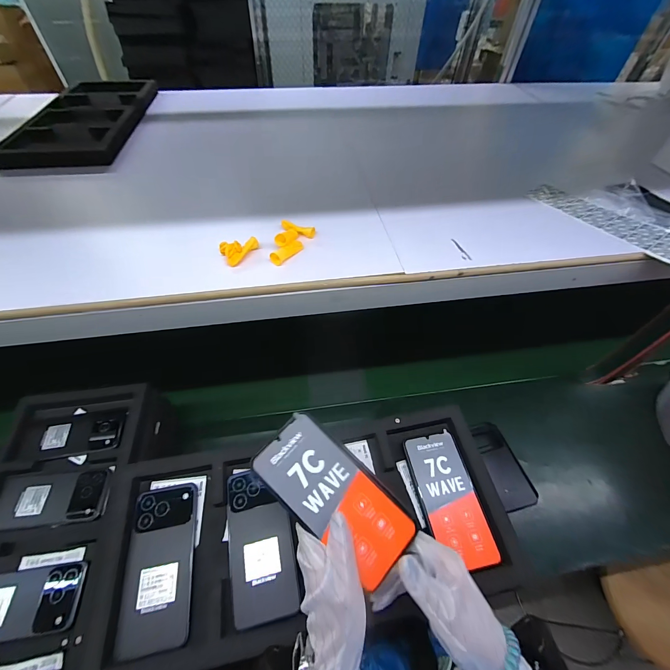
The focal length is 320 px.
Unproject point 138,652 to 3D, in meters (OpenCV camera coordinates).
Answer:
(-0.203, 0.328, 0.326)

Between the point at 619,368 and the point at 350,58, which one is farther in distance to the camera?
the point at 350,58

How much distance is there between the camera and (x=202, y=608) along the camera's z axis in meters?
0.352

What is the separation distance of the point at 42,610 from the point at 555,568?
869mm

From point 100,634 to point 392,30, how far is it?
2.361 metres

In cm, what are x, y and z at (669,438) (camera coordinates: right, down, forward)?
(79.8, 24.8, 75.2)

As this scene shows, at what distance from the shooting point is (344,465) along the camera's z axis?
1.048ft

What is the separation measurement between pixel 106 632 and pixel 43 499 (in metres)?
0.280

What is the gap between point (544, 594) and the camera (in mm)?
1137

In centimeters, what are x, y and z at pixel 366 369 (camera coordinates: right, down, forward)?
(9.4, 10.3, 93.5)

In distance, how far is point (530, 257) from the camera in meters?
0.653

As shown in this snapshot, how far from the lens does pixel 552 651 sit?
0.986 ft

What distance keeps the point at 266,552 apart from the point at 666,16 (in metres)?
2.480

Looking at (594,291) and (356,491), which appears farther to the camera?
(594,291)

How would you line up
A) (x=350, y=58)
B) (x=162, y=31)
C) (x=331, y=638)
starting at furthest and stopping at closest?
1. (x=350, y=58)
2. (x=162, y=31)
3. (x=331, y=638)

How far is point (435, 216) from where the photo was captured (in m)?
0.808

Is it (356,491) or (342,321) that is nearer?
(356,491)

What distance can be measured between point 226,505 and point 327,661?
0.210m

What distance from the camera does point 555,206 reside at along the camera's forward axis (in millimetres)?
596

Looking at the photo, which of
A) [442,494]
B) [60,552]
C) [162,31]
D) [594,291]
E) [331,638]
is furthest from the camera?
[162,31]

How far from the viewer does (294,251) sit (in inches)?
19.36

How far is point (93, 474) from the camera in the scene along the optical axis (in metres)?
0.515

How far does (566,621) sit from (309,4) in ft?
9.008
